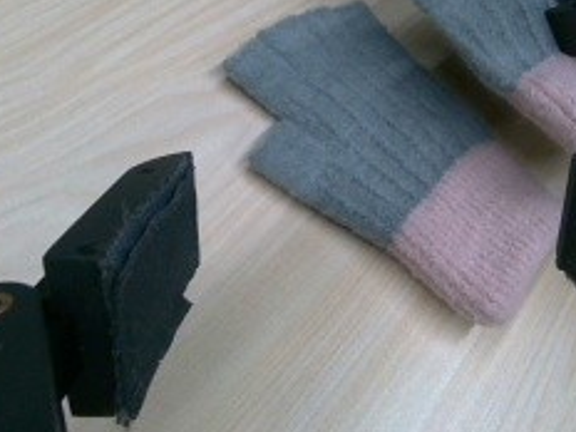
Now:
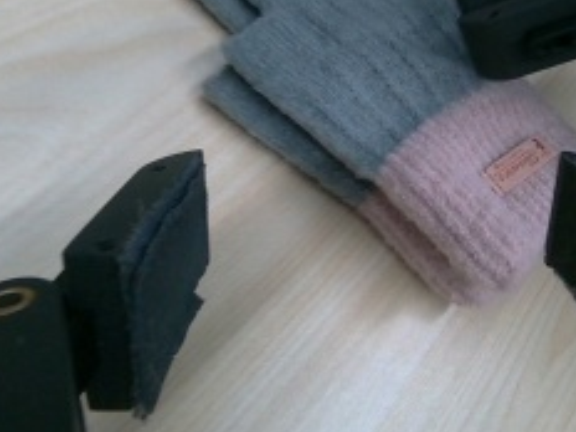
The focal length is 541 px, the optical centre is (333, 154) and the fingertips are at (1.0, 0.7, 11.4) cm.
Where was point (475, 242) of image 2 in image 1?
[488, 269]
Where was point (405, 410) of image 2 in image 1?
[442, 421]
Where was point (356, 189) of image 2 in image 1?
[383, 233]
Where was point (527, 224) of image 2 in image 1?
[527, 249]
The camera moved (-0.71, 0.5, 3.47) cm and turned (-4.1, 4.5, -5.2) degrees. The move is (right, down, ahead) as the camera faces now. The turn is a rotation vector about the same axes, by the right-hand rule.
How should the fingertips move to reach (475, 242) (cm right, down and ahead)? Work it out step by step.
In image 1: (488, 269)
Lens distortion: small
Without the rotation = (488, 269) rotated by (4.1, -4.5, 5.2) degrees = (432, 239)
Disparity in x = 432 − 475 = -43 px
Pixels from centre = 432 − 333 = 99 px
Depth = (focal length × move right − pixels from centre × move ahead) ÷ disparity = (541 × (-0.71) − 99 × 3.47) ÷ (-43) = (-384.11 − 343.53) ÷ (-43) = -727.64 ÷ (-43) = 16.9 cm
Right of the camera = (x − centre x) × depth ÷ focal length = (475 − 333) × 16.9 ÷ 541 = 4.4 cm
Down from the camera = (y − centre y) × depth ÷ focal length = (242 − 154) × 16.9 ÷ 541 = 2.7 cm
From the fingertips = (right, down, depth) − fingertips = (4.4, 2.7, 16.9) − (1.0, 0.7, 11.4) = (3.4, 2.0, 5.5) cm
Would the fingertips close on that exact spot? no
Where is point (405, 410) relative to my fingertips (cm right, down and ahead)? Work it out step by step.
In image 1: (442, 421)
Lens distortion: small
Without the rotation = (442, 421) rotated by (4.1, -4.5, 5.2) degrees = (374, 378)
Disparity in y = 378 − 410 = -32 px
Pixels from centre = 378 − 154 = 224 px
Depth = (focal length × move down − pixels from centre × move ahead) ÷ disparity = (541 × 0.5 − 224 × 3.47) ÷ (-32) = (270.5 − 777.28) ÷ (-32) = -506.78 ÷ (-32) = 15.8 cm
Right of the camera = (x − centre x) × depth ÷ focal length = (405 − 333) × 15.8 ÷ 541 = 2.1 cm
Down from the camera = (y − centre y) × depth ÷ focal length = (410 − 154) × 15.8 ÷ 541 = 7.5 cm
From the fingertips = (right, down, depth) − fingertips = (2.1, 7.5, 15.8) − (1.0, 0.7, 11.4) = (1.1, 6.8, 4.4) cm
Would the fingertips close on that exact spot? no
